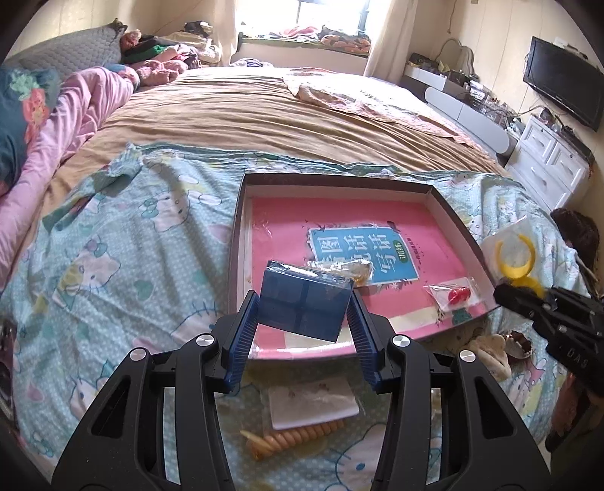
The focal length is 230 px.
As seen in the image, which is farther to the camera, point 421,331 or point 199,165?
point 199,165

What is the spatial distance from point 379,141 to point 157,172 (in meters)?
0.490

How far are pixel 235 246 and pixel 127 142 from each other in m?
0.474

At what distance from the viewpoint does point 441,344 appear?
0.641 ft

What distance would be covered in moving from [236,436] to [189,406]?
0.426 ft

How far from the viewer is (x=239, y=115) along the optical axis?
0.524 metres

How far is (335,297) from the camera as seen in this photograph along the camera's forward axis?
110 mm

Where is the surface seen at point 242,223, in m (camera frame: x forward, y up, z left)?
(0.251, 0.019, 0.066)

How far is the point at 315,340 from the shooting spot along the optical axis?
0.615ft

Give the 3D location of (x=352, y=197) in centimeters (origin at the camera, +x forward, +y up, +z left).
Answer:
(33.0, 6.4, -7.4)

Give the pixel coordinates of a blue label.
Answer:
(362, 255)

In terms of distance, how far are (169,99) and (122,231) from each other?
71.0 centimetres

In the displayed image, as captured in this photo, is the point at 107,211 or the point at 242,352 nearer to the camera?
the point at 242,352

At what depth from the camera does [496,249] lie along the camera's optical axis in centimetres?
12.5

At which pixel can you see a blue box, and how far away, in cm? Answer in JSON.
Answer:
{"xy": [306, 306], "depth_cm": 11.1}

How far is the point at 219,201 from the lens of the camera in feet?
0.969

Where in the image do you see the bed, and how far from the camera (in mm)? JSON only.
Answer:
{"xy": [113, 242], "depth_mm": 226}

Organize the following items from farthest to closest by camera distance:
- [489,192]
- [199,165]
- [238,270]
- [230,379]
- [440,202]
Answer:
[489,192], [199,165], [440,202], [238,270], [230,379]

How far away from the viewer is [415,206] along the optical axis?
34.6 cm

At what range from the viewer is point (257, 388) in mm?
155
